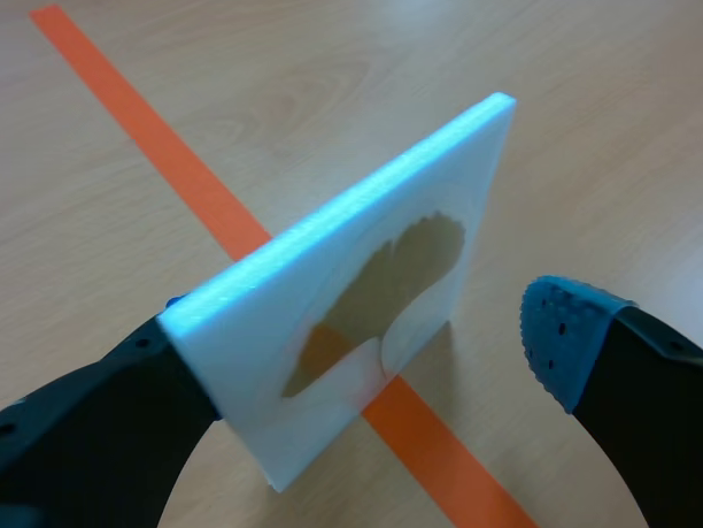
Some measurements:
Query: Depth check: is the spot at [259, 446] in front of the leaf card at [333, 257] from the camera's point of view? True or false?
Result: false
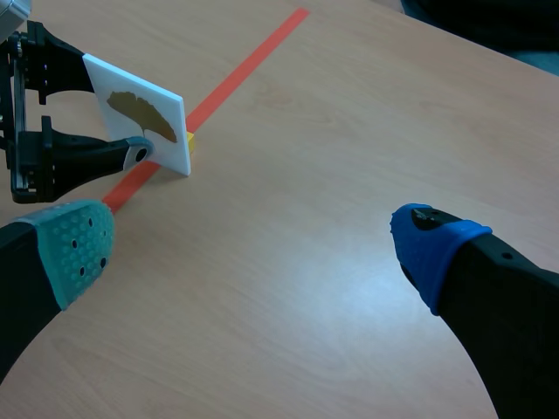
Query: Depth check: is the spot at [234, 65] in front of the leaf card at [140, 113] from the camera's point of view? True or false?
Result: false
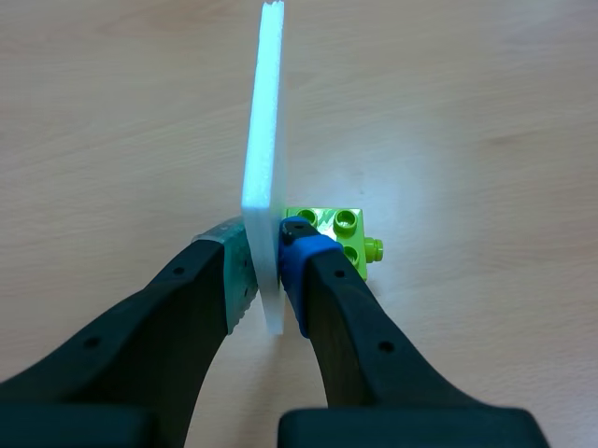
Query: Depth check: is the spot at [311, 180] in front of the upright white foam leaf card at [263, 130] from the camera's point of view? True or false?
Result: false
